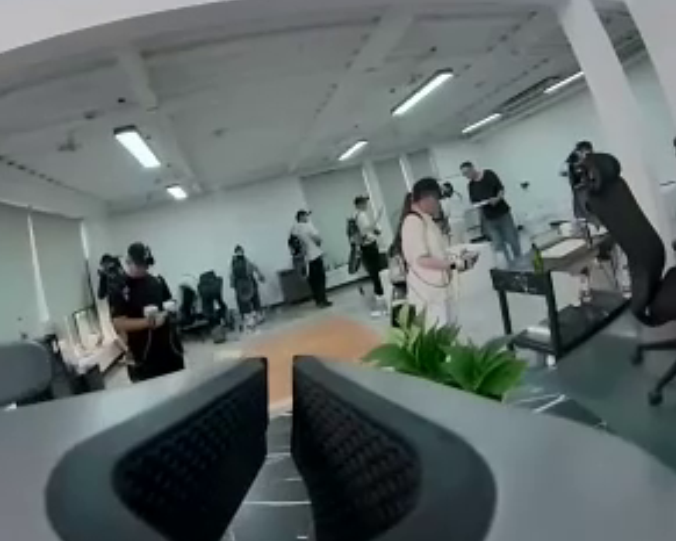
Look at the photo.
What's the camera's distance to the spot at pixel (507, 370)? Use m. ~0.562 m
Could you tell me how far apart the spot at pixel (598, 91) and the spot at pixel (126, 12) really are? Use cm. ~340.9 cm
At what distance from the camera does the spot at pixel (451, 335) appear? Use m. ~0.586 m
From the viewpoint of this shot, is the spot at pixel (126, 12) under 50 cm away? no
